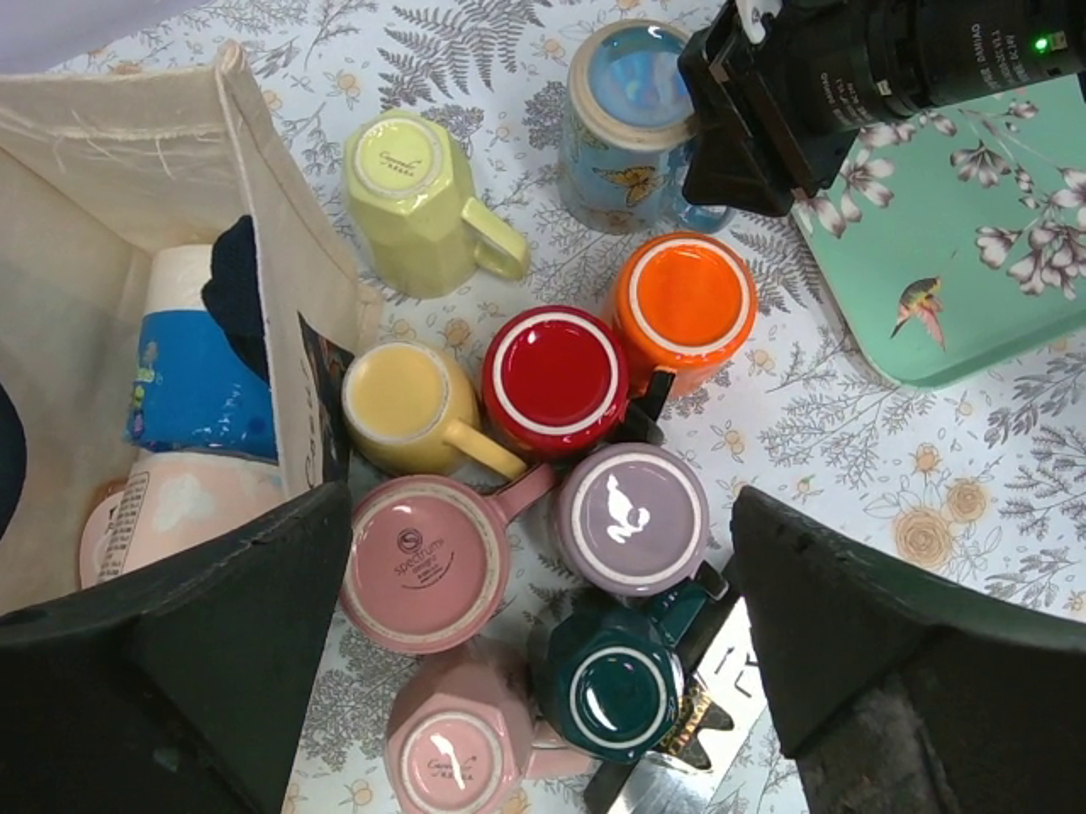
[request] To tow the orange mug @ (684, 306) farther from the yellow mug @ (409, 397), which way should the robot drag it, right or left?
1) left
2) right
[reply] 2) right
[request] If this photo were turned upside down, which would then appear higher in it: the pale yellow-green mug @ (431, 233) or the yellow mug @ (409, 397)?
1) the yellow mug
2) the pale yellow-green mug
[reply] 1) the yellow mug
[request] Pushing the yellow mug @ (409, 397) in a straight line until it touches the orange mug @ (684, 306): which way does the yellow mug @ (409, 397) travel in the camera's view, left or right?
1) right
2) left
[reply] 1) right
